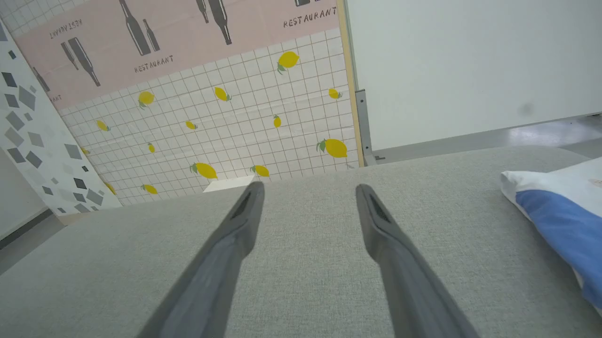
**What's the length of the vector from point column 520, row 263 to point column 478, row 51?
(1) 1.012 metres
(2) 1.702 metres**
(1)

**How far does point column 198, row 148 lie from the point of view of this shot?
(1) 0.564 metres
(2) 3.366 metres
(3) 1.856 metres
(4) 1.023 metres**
(4)

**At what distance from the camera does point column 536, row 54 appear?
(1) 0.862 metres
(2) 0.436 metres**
(1)

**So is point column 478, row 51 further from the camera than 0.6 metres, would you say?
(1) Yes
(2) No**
(1)

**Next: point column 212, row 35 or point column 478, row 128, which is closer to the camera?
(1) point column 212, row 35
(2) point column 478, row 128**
(1)

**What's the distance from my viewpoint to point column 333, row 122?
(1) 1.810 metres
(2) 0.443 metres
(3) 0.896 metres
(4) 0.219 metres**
(3)

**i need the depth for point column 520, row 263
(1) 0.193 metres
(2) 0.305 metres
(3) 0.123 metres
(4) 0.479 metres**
(1)

